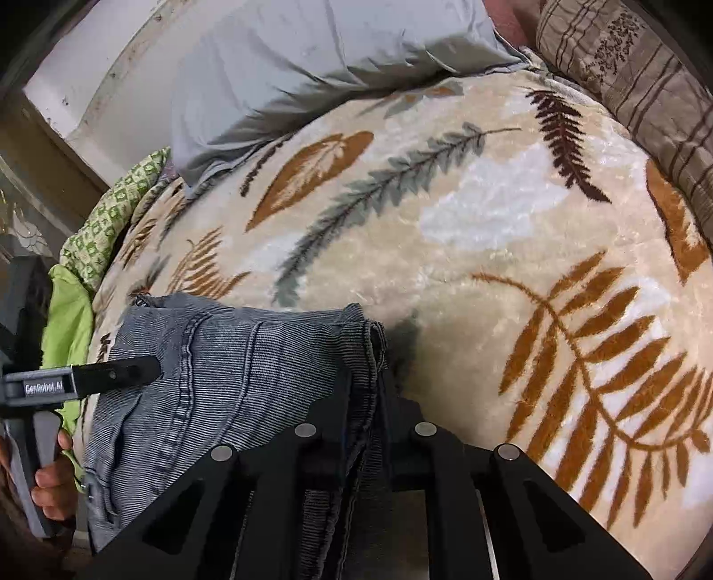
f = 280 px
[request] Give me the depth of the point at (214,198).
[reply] approximately 14 inches
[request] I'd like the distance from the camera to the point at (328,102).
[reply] approximately 13 inches
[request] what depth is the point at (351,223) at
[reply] approximately 8 inches
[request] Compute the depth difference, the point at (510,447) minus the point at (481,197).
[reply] approximately -4 inches
